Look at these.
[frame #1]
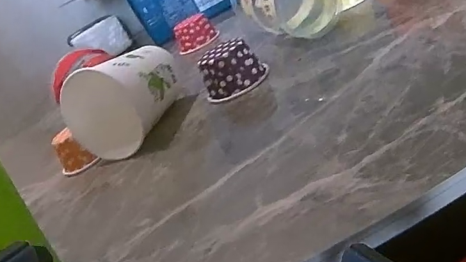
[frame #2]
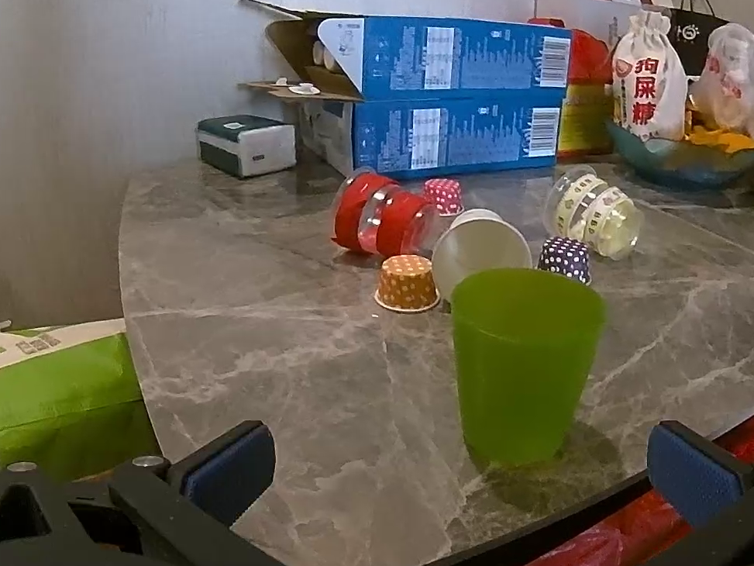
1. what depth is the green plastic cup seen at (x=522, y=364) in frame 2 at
24.7 cm or so.
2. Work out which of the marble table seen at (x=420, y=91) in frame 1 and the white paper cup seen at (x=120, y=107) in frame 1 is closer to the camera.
the marble table
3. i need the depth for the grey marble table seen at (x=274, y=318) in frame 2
It's 40.1 cm away.
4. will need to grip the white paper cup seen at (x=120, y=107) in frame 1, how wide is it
Maybe 8.9 cm.
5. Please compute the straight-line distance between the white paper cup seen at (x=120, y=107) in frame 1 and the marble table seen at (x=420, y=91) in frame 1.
I'd say 19.2 cm.
